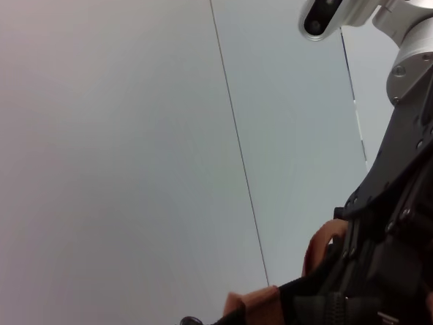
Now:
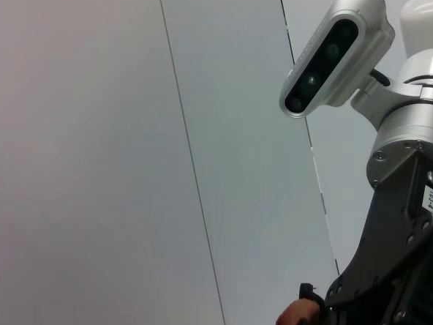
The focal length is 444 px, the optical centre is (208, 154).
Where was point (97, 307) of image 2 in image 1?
[140, 239]
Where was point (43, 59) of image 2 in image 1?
[81, 5]
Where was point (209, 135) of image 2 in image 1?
[244, 80]
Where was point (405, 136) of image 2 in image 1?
[424, 49]
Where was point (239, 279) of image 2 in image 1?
[275, 221]
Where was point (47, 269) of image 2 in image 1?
[93, 204]
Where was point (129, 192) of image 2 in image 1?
[167, 135]
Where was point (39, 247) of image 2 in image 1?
[85, 183]
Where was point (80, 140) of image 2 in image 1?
[119, 85]
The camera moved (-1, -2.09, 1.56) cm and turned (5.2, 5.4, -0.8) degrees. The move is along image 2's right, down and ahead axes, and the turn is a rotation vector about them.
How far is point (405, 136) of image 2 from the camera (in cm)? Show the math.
In image 1: (424, 49)
Lens distortion: small
With the camera's turn undone = (424, 49) rotated by (-5.2, -5.4, 0.8) degrees = (372, 97)
Parallax in y = 97 - 136 = -39 px
Pixels from centre = 97 - 154 = -57 px
Depth = (focal length * move down - pixels from centre * move ahead) / parallax = (444 * (-2.09) - (-57) * 1.56) / (-39) = (-927.96 - (-88.92)) / (-39) = -839.04 / (-39) = 21.5 cm
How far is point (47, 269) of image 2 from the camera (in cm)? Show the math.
In image 1: (93, 204)
Lens distortion: small
With the camera's turn undone = (93, 204) rotated by (-5.2, -5.4, 0.8) degrees = (44, 246)
Parallax in y = 246 - 269 = -23 px
Pixels from centre = 246 - 154 = 92 px
Depth = (focal length * move down - pixels from centre * move ahead) / parallax = (444 * (-2.09) - 92 * 1.56) / (-23) = (-927.96 - 143.52) / (-23) = -1071.48 / (-23) = 46.6 cm
